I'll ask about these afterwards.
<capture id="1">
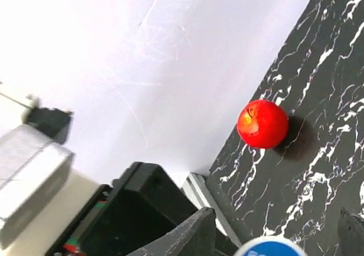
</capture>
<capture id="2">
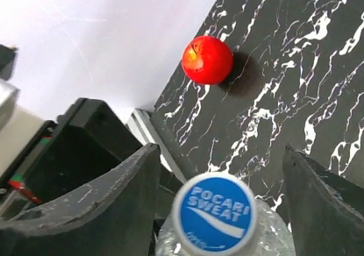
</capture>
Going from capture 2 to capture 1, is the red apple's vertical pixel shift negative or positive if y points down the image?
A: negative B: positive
B
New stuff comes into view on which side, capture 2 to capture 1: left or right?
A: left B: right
A
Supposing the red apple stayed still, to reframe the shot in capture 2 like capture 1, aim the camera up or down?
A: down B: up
B
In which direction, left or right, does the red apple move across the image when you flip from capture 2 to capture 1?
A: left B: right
B
